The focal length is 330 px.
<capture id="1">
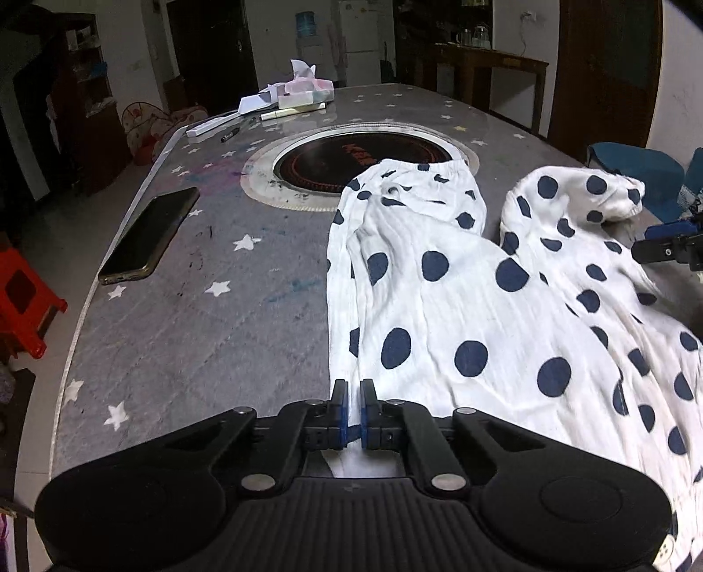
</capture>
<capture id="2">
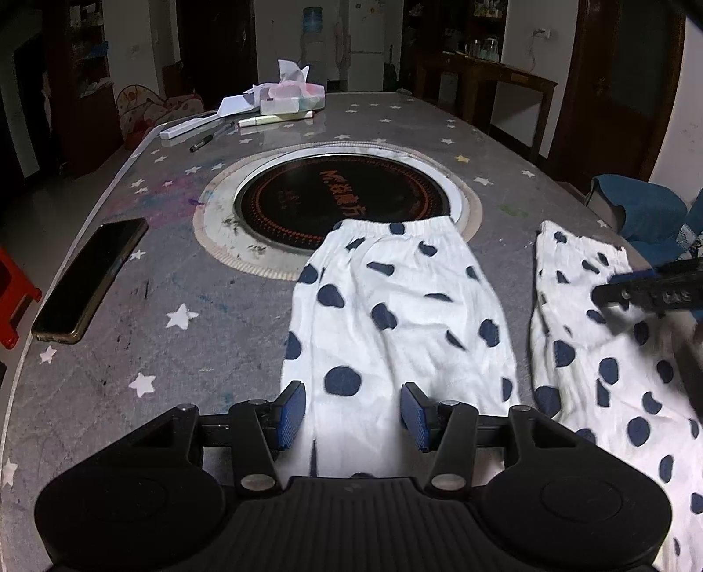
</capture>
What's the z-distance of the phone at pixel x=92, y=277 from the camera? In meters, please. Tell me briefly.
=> Approximately 0.234 m.
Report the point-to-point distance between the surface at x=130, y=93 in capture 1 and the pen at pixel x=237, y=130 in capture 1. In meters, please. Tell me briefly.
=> About 3.763 m, straight-line.
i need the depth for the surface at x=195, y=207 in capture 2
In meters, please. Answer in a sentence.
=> The camera is 0.324 m from the surface at x=195, y=207 in capture 2.
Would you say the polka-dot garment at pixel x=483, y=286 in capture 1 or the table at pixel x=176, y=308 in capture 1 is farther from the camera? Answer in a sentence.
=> The more distant is the table.
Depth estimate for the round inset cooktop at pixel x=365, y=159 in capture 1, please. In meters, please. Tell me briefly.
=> Approximately 0.405 m.
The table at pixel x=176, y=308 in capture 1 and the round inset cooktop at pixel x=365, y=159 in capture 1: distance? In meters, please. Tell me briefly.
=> About 0.307 m apart.
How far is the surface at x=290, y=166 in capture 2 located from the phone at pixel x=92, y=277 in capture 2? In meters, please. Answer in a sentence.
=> That's roughly 0.280 m.
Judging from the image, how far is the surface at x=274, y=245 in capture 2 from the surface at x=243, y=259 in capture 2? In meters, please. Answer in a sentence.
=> The distance is about 0.031 m.
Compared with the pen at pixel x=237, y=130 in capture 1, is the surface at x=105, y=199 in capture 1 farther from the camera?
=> Yes
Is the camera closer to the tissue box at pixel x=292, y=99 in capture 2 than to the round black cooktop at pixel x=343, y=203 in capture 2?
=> No
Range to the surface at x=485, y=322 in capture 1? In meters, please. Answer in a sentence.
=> That's 0.167 m.
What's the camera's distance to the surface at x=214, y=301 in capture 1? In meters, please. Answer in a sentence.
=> It's 0.234 m away.
